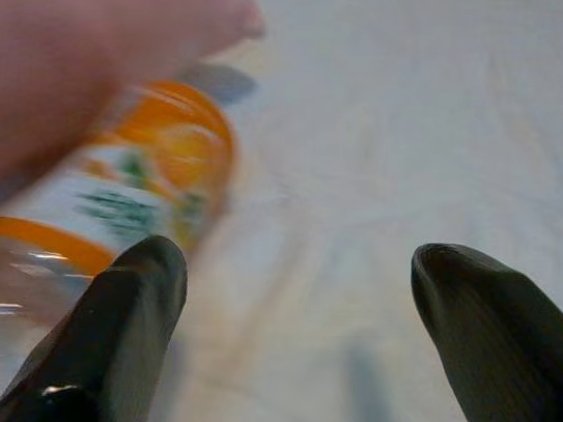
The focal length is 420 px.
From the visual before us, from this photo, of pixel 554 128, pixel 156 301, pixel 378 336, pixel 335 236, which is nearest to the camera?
pixel 156 301

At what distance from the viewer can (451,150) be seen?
24.4cm

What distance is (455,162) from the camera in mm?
236

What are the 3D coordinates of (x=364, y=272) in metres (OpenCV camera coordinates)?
(0.032, 0.024, 0.165)

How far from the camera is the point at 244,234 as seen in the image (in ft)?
0.555

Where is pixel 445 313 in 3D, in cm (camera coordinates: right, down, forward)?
(3.4, 2.1, 8.9)

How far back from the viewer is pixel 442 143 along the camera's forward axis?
0.813 feet

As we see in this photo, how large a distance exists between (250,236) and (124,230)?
0.057m

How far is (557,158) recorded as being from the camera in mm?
260

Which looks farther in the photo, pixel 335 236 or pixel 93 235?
pixel 335 236

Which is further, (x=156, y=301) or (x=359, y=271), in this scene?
(x=359, y=271)

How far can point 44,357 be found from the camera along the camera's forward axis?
59 mm

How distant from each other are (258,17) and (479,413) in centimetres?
22.9

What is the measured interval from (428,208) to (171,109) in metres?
0.124

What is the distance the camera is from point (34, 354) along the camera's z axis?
62 mm

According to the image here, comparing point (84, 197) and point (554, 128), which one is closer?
point (84, 197)

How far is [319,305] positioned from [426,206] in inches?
3.27

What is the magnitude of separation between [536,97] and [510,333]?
1.027 ft

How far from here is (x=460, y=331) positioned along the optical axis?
0.082 meters

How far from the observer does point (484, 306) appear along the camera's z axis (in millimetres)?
73

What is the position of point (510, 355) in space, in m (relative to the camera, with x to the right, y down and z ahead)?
(0.035, 0.022, 0.066)

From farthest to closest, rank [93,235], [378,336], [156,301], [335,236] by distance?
[335,236] > [378,336] > [93,235] > [156,301]

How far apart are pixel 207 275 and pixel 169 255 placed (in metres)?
0.062
